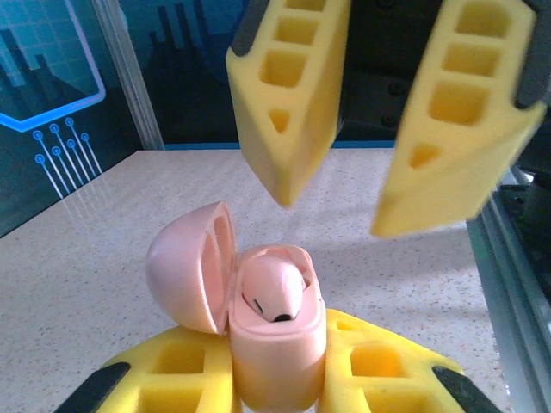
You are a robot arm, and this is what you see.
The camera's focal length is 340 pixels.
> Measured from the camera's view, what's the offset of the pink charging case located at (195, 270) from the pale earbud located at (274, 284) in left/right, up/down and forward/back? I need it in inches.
left 0.5, then up 0.2, then back 0.3
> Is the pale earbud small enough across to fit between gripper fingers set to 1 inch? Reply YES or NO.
YES.
